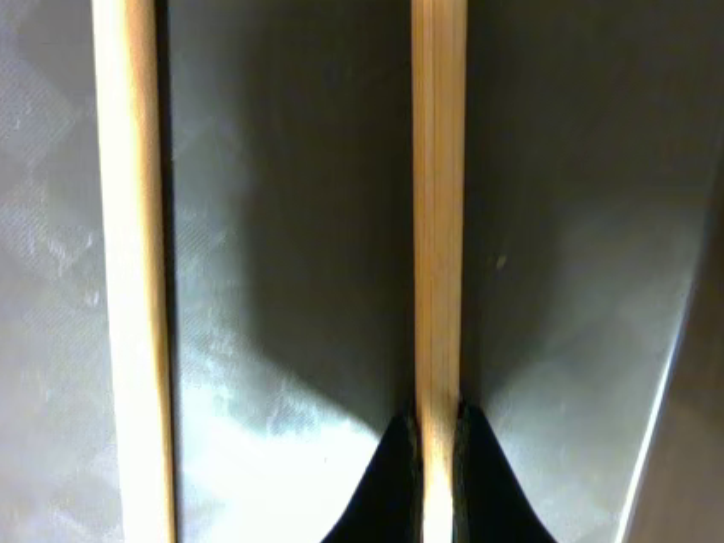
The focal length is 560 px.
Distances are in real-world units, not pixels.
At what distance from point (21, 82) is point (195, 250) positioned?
1.25 inches

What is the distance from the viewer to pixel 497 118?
75mm

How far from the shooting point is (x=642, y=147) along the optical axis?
0.248 feet

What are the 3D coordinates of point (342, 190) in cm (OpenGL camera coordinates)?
(-0.3, 1.2, -8.1)

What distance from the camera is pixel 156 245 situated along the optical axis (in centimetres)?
8.6

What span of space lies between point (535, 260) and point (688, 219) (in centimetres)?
2.4

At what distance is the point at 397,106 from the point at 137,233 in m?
0.042

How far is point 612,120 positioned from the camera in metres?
0.074

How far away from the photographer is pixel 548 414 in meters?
0.094

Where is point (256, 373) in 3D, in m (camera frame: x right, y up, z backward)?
(-0.017, -0.017, -0.095)

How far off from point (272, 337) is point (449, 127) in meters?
0.044

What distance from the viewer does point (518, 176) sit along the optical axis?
0.257ft

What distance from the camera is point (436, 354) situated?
0.284ft

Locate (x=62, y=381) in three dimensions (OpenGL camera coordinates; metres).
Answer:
(-0.050, -0.018, -0.099)

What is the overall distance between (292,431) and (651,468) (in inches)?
2.57

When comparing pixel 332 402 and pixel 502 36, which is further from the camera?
pixel 332 402

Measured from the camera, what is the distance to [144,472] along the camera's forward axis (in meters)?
0.102

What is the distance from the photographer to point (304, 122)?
7.7cm

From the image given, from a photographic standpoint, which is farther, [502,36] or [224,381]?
[224,381]

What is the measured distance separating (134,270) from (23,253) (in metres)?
0.018
